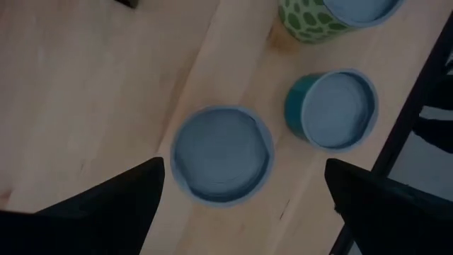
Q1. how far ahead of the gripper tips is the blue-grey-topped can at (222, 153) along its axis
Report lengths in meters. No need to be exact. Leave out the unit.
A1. 0.04

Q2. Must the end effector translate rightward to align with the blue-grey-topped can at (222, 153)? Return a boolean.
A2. False

